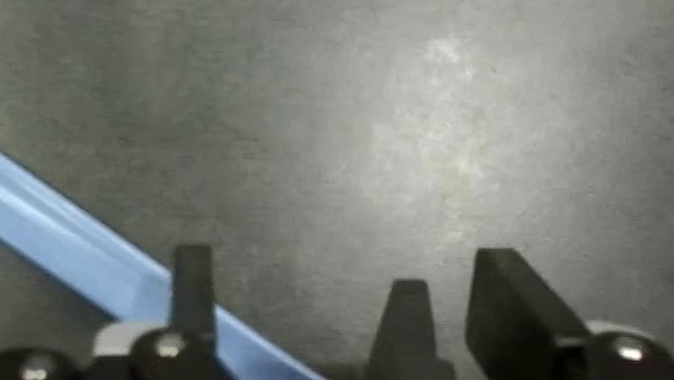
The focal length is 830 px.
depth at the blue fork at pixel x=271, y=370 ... 7.5 inches
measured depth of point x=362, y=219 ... 8.2 inches
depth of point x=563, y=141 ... 8.5 inches
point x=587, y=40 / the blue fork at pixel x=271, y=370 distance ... 4.4 inches
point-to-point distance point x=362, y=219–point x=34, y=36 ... 3.7 inches
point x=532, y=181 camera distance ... 8.4 inches
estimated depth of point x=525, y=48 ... 8.6 inches
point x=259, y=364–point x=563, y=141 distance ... 3.6 inches
